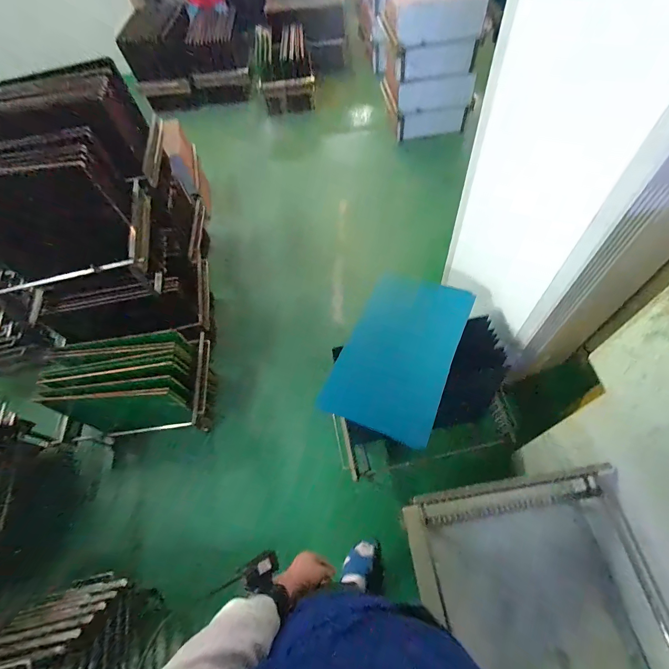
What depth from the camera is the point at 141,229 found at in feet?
4.638

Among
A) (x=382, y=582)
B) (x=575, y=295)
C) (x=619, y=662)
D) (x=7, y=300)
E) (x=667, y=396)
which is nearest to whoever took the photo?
(x=667, y=396)

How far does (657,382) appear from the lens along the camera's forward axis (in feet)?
1.875

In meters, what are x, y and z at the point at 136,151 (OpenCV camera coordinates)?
(-0.784, -0.724, 1.503)

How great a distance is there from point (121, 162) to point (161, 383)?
2.752 ft

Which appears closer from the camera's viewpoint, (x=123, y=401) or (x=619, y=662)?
(x=619, y=662)

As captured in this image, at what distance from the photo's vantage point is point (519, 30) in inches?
33.23

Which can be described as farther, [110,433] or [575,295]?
[110,433]

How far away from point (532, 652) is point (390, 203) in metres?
2.407

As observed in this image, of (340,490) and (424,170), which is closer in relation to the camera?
(340,490)

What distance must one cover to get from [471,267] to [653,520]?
101.6cm

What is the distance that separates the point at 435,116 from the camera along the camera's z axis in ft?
7.882

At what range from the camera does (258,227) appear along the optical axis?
258.9 centimetres

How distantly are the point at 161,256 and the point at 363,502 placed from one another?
4.315 ft

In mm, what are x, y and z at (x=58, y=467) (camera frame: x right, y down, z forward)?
(-1059, 519, 1390)

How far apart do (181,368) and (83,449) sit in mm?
530

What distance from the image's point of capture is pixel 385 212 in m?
2.506

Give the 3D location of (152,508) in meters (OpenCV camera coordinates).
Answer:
(-0.764, 0.743, 1.490)

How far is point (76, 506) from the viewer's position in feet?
4.613

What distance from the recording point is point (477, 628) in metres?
0.738

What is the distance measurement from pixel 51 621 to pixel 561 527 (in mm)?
1351

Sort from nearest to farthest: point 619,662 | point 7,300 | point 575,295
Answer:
point 619,662, point 575,295, point 7,300

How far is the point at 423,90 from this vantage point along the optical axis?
2256 mm
